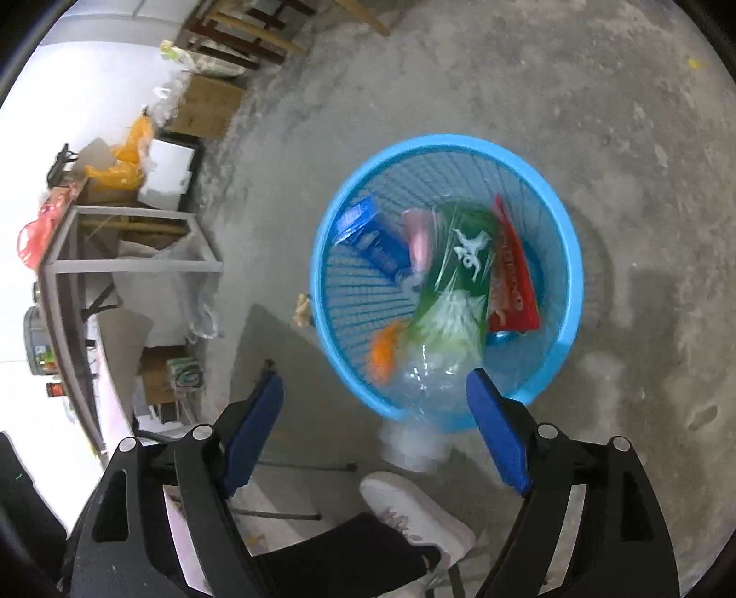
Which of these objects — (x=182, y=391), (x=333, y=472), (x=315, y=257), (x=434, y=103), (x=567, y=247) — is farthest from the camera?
(x=182, y=391)

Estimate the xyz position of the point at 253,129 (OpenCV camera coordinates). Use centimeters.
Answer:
(-44.1, -63.2, 81.5)

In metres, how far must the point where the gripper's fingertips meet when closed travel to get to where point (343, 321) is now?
0.176

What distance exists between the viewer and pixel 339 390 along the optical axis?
0.591m

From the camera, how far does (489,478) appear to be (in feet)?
1.309

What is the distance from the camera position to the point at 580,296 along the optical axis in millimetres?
154

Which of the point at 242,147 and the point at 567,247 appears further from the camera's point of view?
the point at 242,147

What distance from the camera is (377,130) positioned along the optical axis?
49.9 centimetres

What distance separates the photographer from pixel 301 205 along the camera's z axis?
64.5cm

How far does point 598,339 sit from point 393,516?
456 mm

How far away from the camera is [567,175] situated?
12.06 inches

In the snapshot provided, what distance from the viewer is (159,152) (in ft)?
3.313

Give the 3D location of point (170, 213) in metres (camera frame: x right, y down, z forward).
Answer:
(-1.027, -0.453, 1.095)

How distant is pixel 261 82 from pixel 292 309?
0.947 m

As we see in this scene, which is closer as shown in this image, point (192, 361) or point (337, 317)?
point (337, 317)

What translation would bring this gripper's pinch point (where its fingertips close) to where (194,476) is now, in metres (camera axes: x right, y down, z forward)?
(-0.051, 0.011, -0.074)

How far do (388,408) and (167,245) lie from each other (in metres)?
1.490

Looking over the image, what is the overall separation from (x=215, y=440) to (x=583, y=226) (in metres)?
0.438

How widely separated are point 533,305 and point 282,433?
76.5 centimetres

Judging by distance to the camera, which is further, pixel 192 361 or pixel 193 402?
pixel 193 402

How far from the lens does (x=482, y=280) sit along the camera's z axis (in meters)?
0.215

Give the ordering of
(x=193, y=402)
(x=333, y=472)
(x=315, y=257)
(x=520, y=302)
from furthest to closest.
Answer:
(x=193, y=402), (x=333, y=472), (x=315, y=257), (x=520, y=302)

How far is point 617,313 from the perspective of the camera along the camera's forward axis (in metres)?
0.280

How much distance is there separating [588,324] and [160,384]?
1.676 metres

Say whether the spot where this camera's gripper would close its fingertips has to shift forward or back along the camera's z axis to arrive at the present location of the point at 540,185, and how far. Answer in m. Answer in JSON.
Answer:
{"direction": "forward", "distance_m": 0.032}

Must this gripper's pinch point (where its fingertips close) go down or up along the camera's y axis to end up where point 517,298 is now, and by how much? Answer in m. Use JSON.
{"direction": "up", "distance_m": 0.041}

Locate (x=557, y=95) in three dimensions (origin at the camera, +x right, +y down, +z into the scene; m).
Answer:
(0.291, -0.332, 0.286)
